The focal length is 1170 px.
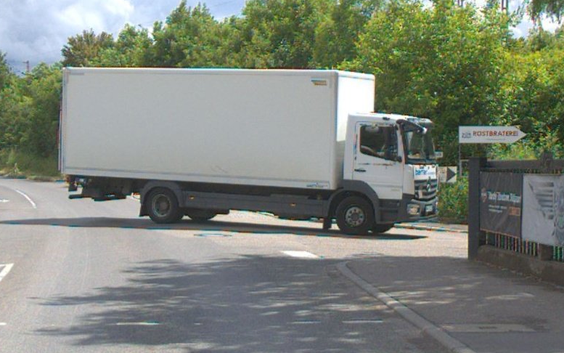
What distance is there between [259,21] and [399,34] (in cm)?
1508

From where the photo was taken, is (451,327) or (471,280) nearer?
(451,327)

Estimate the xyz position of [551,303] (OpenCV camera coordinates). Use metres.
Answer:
(2.66, 1.20, 11.74)

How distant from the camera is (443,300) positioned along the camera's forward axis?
12.0m

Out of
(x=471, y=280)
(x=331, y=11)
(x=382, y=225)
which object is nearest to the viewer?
(x=471, y=280)

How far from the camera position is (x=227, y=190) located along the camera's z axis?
27.8 meters

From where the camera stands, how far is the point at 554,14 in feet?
69.1

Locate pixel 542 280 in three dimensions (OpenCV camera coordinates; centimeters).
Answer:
(307, 116, 1399)

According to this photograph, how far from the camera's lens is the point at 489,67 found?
34888 mm

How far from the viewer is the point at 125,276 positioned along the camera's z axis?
14941mm

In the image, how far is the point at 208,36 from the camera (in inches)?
2229

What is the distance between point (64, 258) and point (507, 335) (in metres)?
9.41

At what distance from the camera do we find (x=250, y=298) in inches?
496

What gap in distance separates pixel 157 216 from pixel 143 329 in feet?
58.7

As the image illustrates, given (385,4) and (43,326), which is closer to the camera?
(43,326)

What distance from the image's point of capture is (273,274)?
601 inches

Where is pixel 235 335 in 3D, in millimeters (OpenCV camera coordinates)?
(-401, 1298, 10084)

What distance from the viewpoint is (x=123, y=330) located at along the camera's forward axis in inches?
406

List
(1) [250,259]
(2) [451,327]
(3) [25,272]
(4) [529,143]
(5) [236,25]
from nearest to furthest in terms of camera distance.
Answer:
(2) [451,327], (3) [25,272], (1) [250,259], (4) [529,143], (5) [236,25]

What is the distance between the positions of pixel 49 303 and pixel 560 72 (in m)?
28.7

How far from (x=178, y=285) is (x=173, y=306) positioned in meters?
2.25

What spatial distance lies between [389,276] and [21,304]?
193 inches
